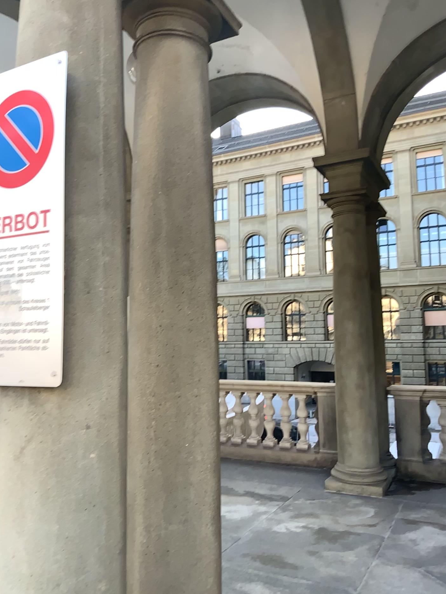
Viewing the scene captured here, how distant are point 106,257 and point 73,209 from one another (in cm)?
22

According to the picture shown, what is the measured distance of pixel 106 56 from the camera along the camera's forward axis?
1737 millimetres

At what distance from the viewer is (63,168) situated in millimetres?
1541

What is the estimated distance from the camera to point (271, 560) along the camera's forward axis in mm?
3553

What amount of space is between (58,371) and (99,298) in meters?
0.29

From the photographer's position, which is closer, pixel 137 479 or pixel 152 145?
pixel 137 479

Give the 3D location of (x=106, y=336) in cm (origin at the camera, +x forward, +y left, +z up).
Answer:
(170, 39, -13)

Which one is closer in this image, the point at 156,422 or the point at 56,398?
the point at 56,398

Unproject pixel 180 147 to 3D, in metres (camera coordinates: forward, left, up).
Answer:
(2.26, 0.19, 0.67)

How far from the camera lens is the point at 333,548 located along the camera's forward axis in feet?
12.2

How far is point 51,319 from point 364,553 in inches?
125

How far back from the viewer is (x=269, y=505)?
470 centimetres

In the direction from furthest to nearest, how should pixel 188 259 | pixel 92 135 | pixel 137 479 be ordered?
pixel 188 259 > pixel 137 479 > pixel 92 135

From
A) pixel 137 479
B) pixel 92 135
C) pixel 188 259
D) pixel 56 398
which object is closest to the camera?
pixel 56 398

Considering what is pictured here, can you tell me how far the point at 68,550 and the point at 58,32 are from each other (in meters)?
1.62

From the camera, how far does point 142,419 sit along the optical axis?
2072mm

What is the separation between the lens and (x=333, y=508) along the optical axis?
461cm

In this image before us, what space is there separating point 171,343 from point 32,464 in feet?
2.59

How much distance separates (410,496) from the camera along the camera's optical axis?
4990 millimetres

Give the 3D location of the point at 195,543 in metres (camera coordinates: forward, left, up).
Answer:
(2.10, 0.11, -1.02)

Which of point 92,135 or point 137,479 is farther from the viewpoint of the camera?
point 137,479

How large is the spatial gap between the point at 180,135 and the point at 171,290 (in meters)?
0.71

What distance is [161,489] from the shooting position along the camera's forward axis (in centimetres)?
210
